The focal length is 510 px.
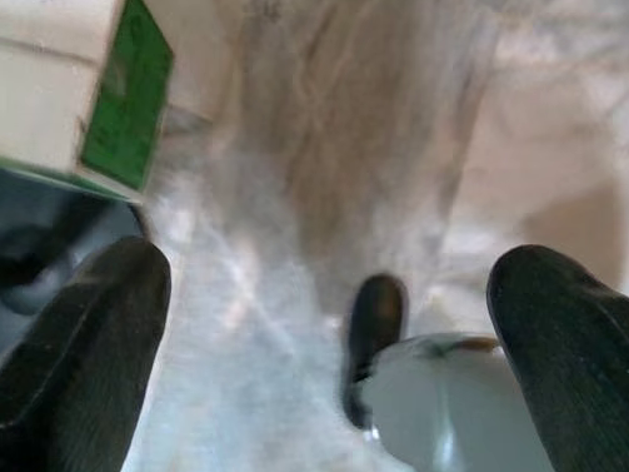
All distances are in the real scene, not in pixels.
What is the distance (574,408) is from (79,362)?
68 mm

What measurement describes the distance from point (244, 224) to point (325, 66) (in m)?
0.222

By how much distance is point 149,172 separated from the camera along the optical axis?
63.1cm

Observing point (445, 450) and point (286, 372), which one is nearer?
point (445, 450)

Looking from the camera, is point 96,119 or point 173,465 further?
point 173,465

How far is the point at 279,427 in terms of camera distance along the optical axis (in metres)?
0.659

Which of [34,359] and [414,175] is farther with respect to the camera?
[414,175]

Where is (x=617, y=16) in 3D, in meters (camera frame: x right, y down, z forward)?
(0.380, -0.275, 0.648)

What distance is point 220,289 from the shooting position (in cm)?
64.7

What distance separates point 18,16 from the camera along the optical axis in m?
0.421

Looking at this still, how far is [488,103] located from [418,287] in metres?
0.248

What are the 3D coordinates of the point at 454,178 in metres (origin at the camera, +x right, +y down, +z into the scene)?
(0.177, -0.072, 0.647)

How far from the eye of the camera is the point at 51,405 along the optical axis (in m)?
0.056

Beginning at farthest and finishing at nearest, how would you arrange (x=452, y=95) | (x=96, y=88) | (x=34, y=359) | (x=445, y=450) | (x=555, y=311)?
(x=452, y=95), (x=96, y=88), (x=445, y=450), (x=555, y=311), (x=34, y=359)

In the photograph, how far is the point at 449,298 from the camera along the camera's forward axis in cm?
65.6

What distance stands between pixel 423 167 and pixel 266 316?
27.3 centimetres

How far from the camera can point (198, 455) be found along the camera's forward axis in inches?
25.96

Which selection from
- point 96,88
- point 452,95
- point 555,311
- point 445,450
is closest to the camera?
point 555,311

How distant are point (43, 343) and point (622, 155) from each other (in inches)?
29.14

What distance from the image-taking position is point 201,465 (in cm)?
66.1

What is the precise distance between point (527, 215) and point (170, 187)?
454 millimetres

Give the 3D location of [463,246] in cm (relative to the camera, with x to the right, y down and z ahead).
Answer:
(18.9, 1.3, 65.3)

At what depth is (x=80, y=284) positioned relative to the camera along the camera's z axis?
7.7 cm
